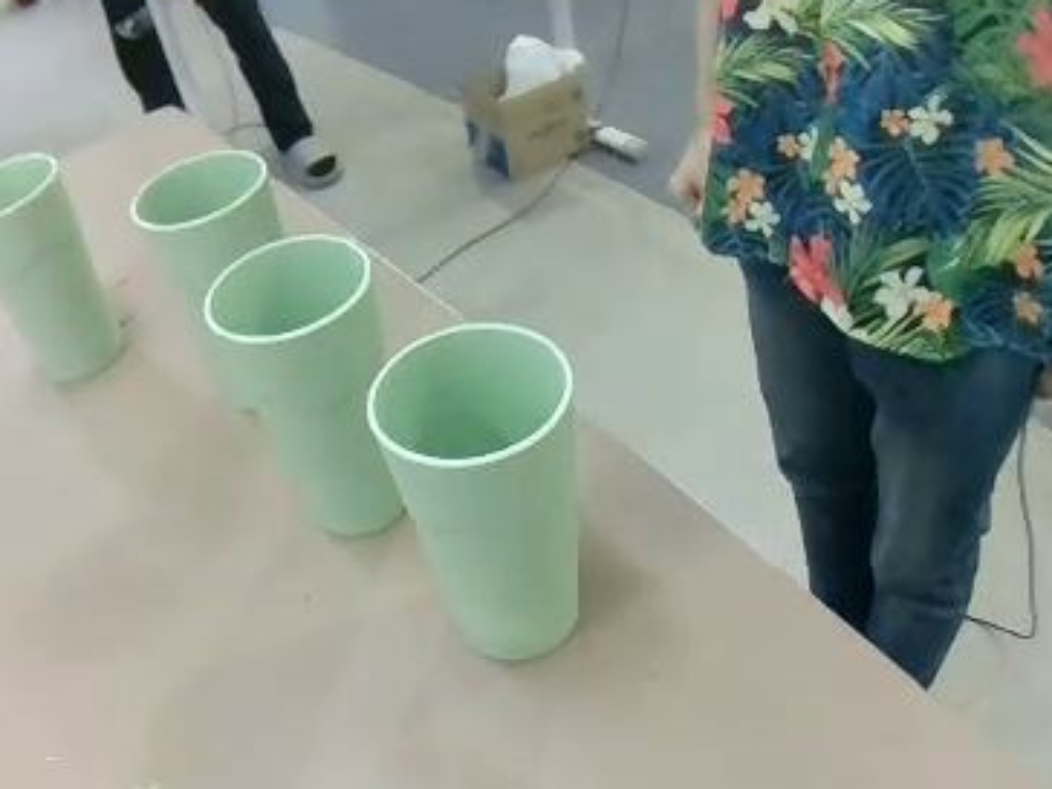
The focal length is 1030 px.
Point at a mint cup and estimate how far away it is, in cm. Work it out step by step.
Location: (469, 414)
Opposite edges: (405, 498), (575, 487)
Size in pixels = sqrt((575 - 405)**2 + (498 - 487)**2) = 170 px
Real size ~ 7.3 cm
Depth = focal length * real size / size in pixels = 1030 * 7.3 / 170 = 44.2 cm
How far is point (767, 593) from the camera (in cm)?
51.9
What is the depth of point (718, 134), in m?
0.733
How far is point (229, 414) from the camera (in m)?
0.705
